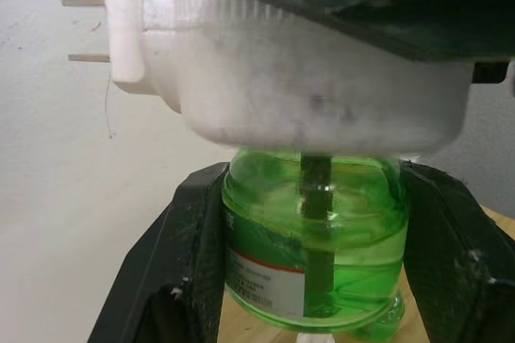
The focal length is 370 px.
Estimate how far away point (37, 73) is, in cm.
16.6
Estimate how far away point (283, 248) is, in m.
0.070
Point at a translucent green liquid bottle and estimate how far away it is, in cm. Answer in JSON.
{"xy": [318, 222], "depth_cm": 7.0}
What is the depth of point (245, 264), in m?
0.074
